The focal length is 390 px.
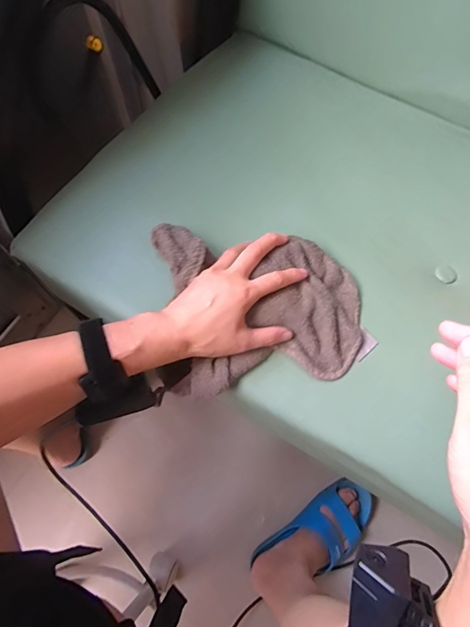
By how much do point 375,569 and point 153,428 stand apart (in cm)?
71.9

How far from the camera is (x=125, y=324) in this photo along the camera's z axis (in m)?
0.358

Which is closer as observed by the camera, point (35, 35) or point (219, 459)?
point (35, 35)

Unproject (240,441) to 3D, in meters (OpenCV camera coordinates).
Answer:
(0.014, 0.277, 0.841)

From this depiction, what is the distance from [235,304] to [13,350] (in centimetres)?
18.9

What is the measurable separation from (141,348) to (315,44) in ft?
1.856

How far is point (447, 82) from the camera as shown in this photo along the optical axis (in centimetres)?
55.6

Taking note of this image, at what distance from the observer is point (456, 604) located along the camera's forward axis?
19.7 centimetres

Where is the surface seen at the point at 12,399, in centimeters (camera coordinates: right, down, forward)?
(-16.5, 6.4, 29.8)

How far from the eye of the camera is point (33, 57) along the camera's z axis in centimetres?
44.1

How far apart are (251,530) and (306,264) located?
0.544m

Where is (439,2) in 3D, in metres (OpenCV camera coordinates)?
(0.278, -0.421, 0.520)

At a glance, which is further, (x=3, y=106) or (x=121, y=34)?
(x=121, y=34)

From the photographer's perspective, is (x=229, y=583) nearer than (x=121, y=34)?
No

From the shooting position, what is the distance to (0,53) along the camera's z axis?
16.24 inches

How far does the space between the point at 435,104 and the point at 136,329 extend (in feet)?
1.815

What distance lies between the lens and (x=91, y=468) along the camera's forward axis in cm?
82.5

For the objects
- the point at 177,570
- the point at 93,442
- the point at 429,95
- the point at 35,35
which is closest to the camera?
the point at 35,35

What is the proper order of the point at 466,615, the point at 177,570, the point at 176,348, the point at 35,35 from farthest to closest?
the point at 177,570 > the point at 35,35 > the point at 176,348 > the point at 466,615

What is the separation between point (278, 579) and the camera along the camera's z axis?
56.8cm

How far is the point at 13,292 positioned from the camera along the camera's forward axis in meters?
0.699

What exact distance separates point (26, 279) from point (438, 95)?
732 millimetres

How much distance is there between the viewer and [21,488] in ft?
2.388
